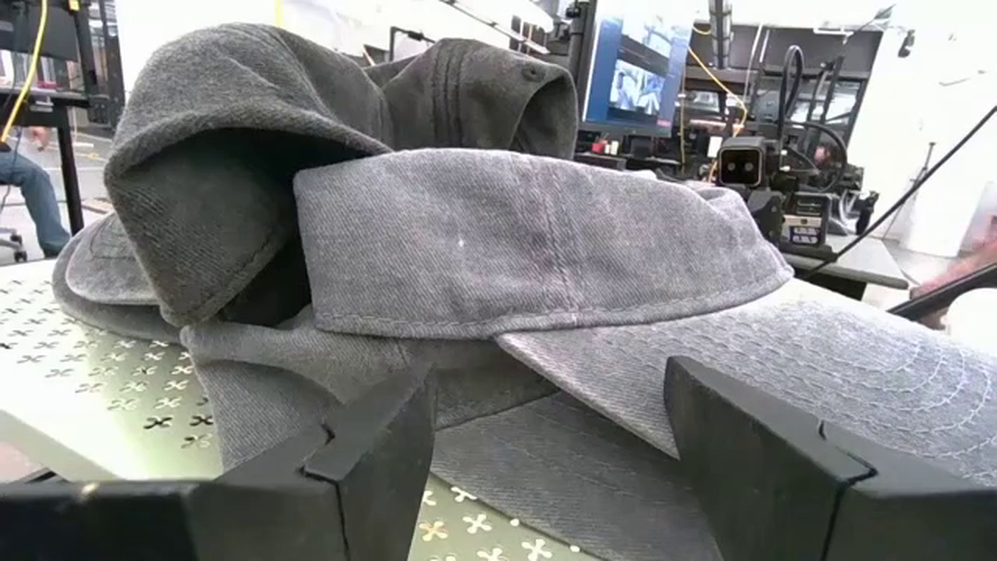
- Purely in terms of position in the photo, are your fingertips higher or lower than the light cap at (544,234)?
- In the photo, the fingertips appear lower than the light cap at (544,234).
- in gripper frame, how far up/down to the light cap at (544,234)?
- The TCP, moving up or down in the tool frame to center on the light cap at (544,234), needs to go 0.9 in up.
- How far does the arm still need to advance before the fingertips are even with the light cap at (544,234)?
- The fingertips would draw even with the light cap at (544,234) after a forward move of 1.1 in.
